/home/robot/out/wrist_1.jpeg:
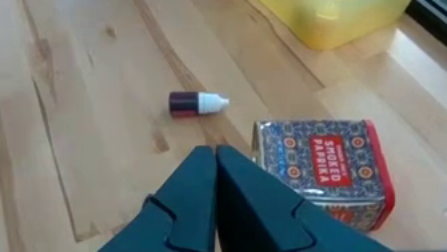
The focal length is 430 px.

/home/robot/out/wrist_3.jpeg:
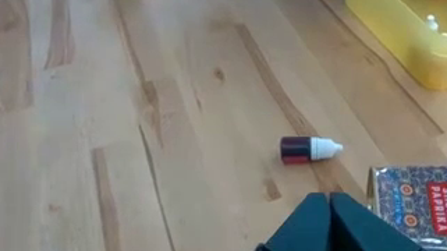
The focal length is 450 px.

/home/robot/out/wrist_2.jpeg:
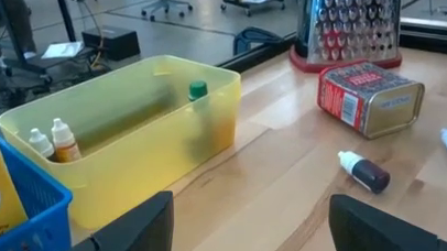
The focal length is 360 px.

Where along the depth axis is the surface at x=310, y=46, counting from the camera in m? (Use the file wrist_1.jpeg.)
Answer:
0.407
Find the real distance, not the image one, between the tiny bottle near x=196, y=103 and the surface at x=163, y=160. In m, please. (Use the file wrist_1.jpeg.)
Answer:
0.054
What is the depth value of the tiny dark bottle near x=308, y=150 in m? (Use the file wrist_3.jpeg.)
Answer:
0.345
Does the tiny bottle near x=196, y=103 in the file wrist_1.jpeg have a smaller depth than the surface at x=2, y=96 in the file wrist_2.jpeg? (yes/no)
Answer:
Yes.
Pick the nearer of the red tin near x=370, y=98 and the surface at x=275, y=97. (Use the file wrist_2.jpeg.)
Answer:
red tin near x=370, y=98
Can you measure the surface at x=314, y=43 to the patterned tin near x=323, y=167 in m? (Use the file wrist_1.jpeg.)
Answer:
0.154
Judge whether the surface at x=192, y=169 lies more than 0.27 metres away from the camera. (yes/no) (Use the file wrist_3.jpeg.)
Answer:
Yes.
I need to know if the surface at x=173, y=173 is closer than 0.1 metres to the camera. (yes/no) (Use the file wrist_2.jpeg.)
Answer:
No.
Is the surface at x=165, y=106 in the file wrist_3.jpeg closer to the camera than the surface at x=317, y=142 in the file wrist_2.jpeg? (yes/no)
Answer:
No.
